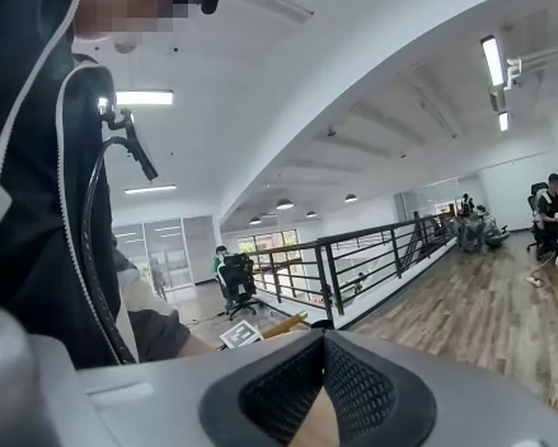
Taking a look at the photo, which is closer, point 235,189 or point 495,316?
point 495,316

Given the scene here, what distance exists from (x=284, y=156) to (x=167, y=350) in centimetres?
241.7

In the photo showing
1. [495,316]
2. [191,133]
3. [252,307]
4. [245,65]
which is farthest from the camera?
[191,133]

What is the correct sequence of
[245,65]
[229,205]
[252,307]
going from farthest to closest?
[229,205] → [252,307] → [245,65]

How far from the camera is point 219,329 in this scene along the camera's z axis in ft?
8.585

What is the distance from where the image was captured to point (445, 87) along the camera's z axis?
2.354m

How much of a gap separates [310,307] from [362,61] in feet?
8.737

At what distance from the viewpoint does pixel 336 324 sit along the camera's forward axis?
182.2cm

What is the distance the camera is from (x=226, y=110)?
3.340 m

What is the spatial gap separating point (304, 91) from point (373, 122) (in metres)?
2.884

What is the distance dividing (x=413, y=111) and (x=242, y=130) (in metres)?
3.795

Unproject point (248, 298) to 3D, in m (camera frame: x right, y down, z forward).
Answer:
(-0.516, 1.180, 2.984)

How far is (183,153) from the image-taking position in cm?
457.2

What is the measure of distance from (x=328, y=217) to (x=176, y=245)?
16.135ft

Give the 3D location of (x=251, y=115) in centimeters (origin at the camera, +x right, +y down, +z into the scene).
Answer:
(-53.0, -181.9, 311.2)

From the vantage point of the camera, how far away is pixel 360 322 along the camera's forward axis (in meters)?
1.817

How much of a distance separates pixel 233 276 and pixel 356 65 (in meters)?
2.913

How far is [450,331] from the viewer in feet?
3.444

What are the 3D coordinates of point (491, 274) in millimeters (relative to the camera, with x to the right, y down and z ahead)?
(2901, 699, 1586)

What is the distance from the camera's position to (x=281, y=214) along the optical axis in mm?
6494

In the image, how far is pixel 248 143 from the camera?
11.006 ft

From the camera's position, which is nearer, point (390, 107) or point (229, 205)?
point (390, 107)

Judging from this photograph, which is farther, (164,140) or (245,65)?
(164,140)
